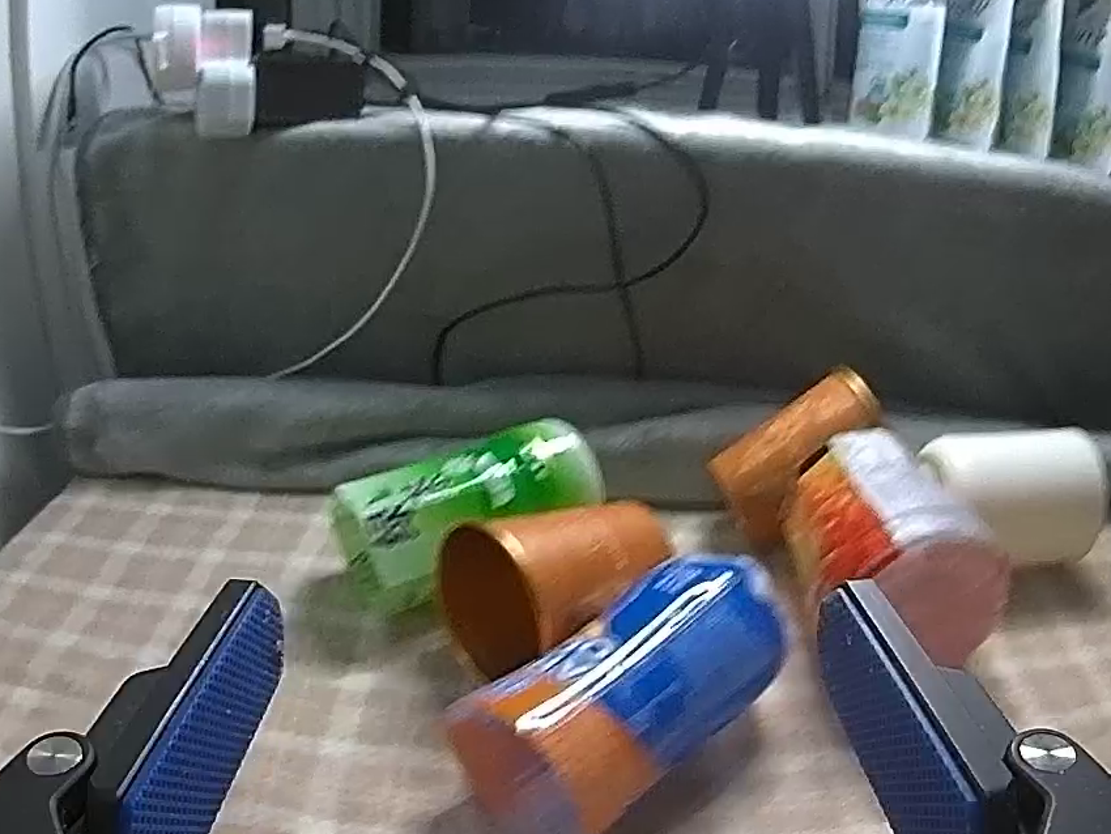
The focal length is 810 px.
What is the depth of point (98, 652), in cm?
30.3
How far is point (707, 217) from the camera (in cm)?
42.7
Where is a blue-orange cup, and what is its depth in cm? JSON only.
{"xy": [617, 719], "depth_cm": 22.9}
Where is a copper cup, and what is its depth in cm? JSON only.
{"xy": [543, 577], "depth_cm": 28.6}
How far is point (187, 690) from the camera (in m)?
0.084
